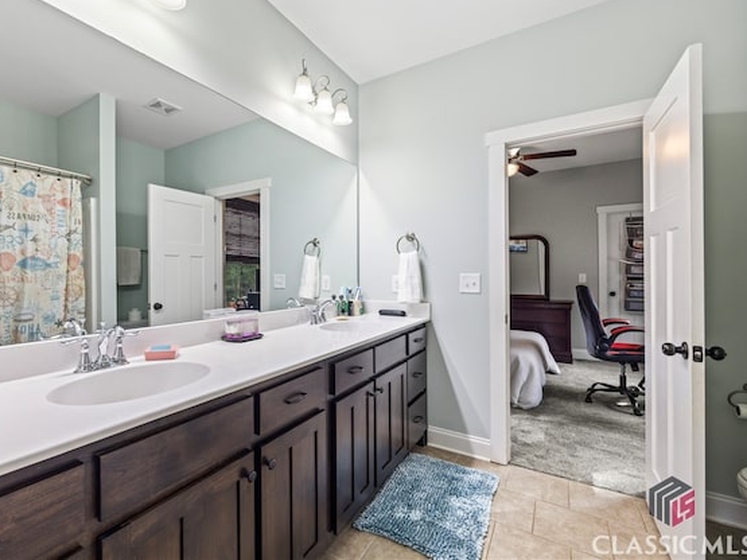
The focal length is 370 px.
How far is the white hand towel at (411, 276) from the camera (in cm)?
240.8
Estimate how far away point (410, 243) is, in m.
2.494
